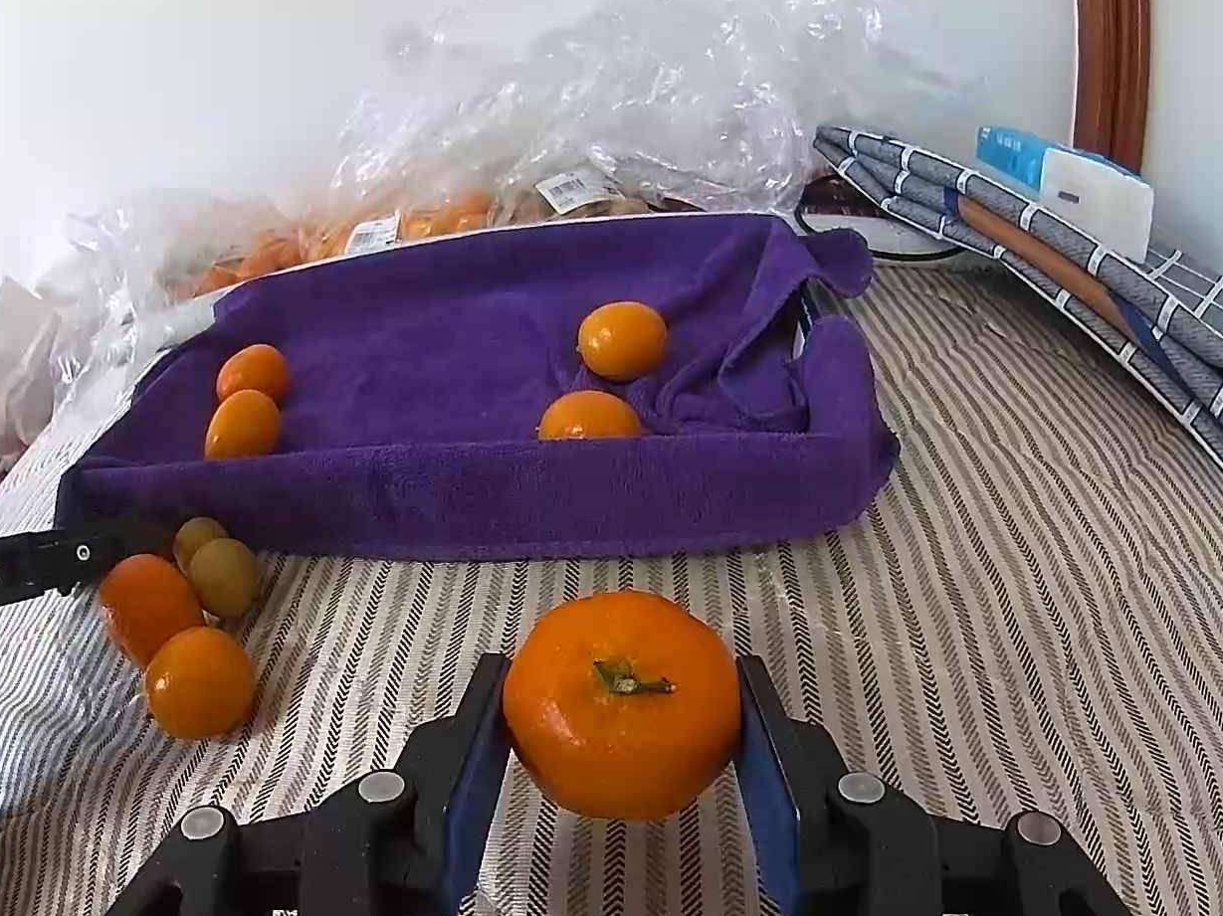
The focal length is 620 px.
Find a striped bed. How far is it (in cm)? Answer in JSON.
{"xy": [1058, 635], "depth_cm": 14.0}
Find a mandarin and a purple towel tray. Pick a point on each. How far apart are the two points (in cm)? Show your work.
Mandarin: at (622, 704), depth ≈ 9.4 cm
Purple towel tray: at (461, 493), depth ≈ 17.4 cm
Gap across the image ≈ 5.8 cm
Depth gap = 17.4 - 9.4 = 8.0 cm
Distance = sqrt(gap across the image^2 + depth gap^2) = sqrt(5.8^2 + 8.0^2) = 9.9 cm
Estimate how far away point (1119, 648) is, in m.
0.13
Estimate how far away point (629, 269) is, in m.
0.31
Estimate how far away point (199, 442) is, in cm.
25.9
